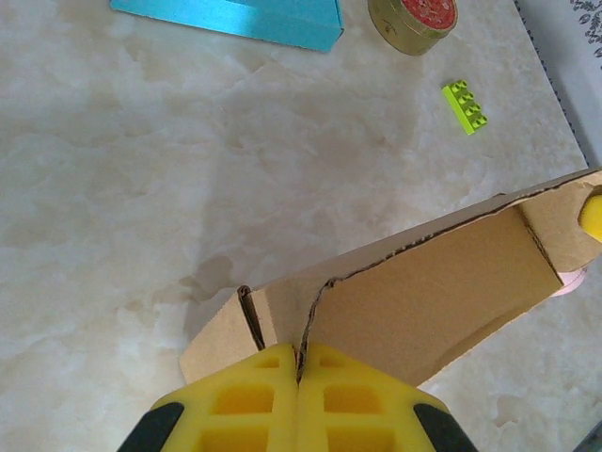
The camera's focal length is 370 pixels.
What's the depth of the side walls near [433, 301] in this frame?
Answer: That's 146mm.
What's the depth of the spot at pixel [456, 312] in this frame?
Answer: That's 148mm.
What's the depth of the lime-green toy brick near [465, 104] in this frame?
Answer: That's 434mm.
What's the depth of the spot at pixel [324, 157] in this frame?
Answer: That's 334mm.
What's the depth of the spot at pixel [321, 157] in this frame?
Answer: That's 332mm.
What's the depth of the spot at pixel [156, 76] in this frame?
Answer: That's 283mm.
